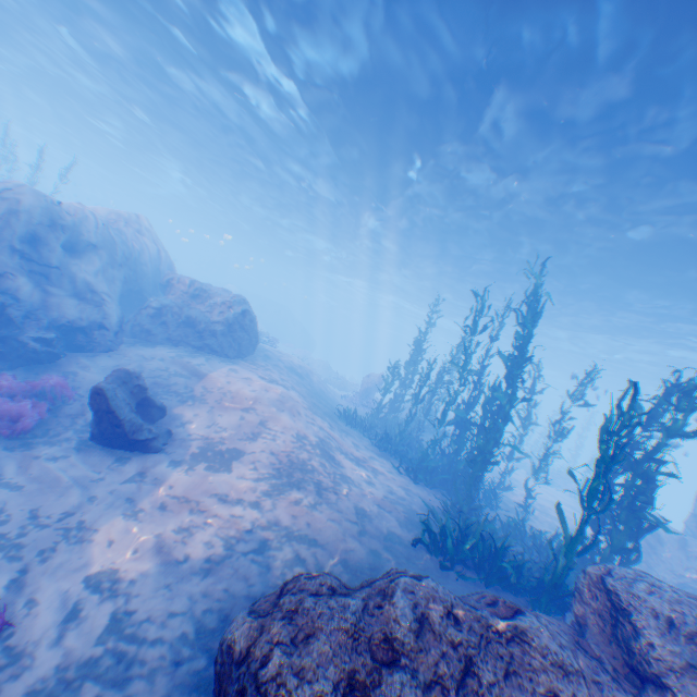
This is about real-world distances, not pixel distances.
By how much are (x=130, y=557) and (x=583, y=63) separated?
50.0ft

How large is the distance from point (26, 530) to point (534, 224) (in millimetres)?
20778

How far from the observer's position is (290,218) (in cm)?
3222

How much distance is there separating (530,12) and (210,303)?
14.1 m

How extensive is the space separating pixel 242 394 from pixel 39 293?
6.90m

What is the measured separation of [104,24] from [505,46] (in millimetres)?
18306

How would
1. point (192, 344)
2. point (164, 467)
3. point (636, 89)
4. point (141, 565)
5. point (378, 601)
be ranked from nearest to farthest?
point (378, 601) < point (141, 565) < point (164, 467) < point (636, 89) < point (192, 344)

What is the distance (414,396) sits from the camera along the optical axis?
14477 millimetres

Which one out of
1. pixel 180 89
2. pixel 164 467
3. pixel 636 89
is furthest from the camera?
pixel 180 89

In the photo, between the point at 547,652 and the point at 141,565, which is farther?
the point at 141,565

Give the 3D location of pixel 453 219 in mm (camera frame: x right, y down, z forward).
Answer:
(6078, -7464, 20156)

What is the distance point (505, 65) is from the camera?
1032 cm

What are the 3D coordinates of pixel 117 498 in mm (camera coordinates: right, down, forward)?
(-4376, 2832, 6590)

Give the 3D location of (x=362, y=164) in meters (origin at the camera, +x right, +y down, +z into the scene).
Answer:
(0.73, -9.81, 18.62)

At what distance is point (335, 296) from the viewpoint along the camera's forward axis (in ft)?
215

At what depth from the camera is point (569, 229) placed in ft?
54.4

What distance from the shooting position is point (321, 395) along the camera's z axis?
1923cm

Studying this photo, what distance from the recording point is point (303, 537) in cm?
648

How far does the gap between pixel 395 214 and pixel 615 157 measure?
41.0 feet

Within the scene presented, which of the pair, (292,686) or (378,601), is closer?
(292,686)

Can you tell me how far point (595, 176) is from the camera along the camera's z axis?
12922 millimetres

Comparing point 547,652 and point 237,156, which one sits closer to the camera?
point 547,652

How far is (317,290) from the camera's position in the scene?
220 ft
